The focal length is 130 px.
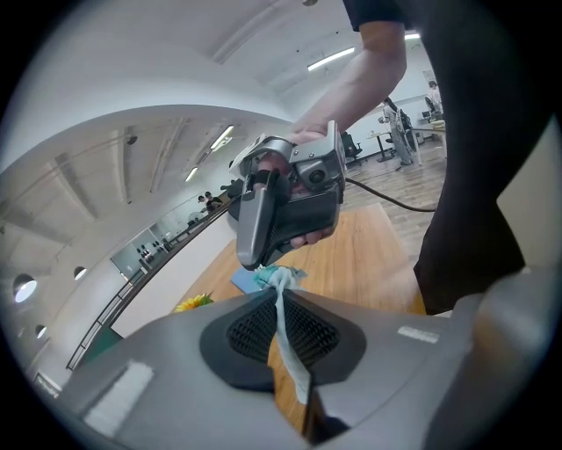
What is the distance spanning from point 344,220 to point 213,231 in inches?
33.36

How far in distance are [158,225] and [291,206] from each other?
18.848ft

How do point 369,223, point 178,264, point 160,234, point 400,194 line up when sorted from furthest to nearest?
1. point 160,234
2. point 400,194
3. point 178,264
4. point 369,223

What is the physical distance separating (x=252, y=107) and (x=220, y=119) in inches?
80.35

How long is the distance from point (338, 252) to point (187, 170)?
6.220m

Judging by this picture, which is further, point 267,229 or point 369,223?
point 369,223

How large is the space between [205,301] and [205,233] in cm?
67.1

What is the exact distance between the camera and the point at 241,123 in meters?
3.723

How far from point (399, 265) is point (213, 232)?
39.83 inches

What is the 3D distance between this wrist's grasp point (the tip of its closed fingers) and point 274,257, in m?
0.046

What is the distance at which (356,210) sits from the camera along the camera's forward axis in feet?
1.772

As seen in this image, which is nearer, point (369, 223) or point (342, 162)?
point (342, 162)

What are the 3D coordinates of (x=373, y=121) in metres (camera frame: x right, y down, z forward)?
(2.650, -2.890, 2.769)

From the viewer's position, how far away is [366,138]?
309.5 centimetres

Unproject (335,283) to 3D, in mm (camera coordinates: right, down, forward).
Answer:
(143, 160, 318)

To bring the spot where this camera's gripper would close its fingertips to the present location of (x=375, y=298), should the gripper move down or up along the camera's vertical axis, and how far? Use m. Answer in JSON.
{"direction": "down", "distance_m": 0.111}

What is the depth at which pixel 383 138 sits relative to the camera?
9.443ft

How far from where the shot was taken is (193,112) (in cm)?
107.2

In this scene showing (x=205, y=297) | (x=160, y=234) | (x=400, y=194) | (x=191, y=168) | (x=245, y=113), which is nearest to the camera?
(x=205, y=297)

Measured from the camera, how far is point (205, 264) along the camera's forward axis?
79.0cm

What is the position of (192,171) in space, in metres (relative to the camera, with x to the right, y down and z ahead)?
(-3.507, -2.037, 4.539)

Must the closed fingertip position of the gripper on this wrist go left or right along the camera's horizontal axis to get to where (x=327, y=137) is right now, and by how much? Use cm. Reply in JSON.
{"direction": "right", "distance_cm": 4.2}

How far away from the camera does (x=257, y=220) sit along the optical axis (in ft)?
0.404

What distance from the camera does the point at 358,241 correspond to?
15.53 inches

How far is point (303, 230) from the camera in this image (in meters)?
0.140

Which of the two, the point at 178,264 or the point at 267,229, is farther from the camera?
the point at 178,264

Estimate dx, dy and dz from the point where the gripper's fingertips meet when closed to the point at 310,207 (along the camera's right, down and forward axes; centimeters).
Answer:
(2.6, -7.1, 4.0)
